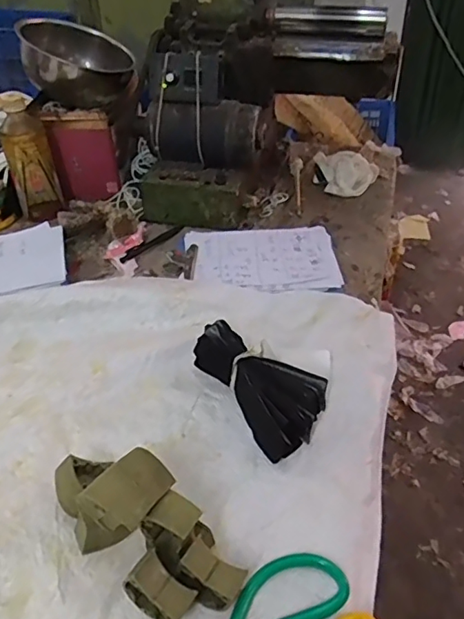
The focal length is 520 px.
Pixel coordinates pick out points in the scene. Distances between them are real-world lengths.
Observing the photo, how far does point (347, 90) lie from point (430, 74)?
4.878 ft

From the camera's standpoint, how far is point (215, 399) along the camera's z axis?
0.537 meters

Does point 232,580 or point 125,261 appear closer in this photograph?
point 232,580

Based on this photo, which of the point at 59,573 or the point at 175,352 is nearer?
the point at 59,573

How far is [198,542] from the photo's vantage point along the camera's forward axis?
0.383 m

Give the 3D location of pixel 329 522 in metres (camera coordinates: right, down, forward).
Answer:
(0.082, 0.178, 0.438)

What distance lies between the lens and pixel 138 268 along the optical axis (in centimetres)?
71.8

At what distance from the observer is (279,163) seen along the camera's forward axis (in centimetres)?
90.2

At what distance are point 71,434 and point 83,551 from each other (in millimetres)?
115

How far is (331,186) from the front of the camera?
85.3 cm

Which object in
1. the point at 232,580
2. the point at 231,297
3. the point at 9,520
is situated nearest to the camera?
the point at 232,580

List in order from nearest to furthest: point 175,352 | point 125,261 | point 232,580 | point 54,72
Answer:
point 232,580 < point 175,352 < point 125,261 < point 54,72

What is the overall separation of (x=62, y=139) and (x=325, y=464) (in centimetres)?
62.2

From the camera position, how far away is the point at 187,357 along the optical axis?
1.878 ft

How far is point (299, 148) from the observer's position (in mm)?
973

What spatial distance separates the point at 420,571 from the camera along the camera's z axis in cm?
105.4

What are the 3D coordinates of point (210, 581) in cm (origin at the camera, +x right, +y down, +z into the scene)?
(-1.5, 19.1, 36.8)

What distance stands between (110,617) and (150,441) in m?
0.152

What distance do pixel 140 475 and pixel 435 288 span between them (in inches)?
61.68

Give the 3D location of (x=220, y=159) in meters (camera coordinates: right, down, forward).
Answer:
(-0.017, -0.214, 0.741)

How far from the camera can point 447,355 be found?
1.506m

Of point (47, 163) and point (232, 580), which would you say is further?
point (47, 163)

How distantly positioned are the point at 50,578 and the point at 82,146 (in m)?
0.618
